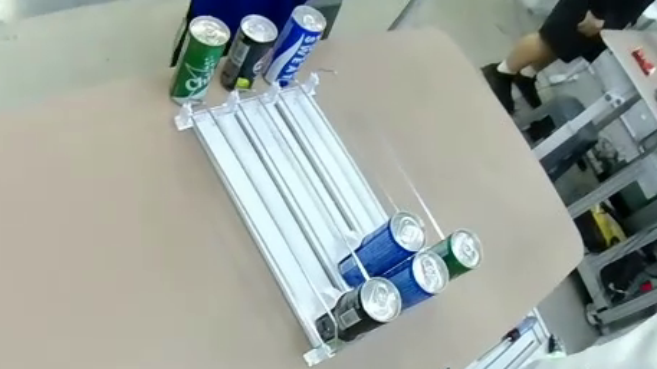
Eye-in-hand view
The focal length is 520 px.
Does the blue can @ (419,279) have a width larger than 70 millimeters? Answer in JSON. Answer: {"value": false}
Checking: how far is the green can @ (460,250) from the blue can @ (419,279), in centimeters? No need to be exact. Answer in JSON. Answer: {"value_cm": 8}
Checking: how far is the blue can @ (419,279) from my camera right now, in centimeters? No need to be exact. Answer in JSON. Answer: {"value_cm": 57}
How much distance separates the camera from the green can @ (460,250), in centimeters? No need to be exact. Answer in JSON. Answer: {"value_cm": 60}
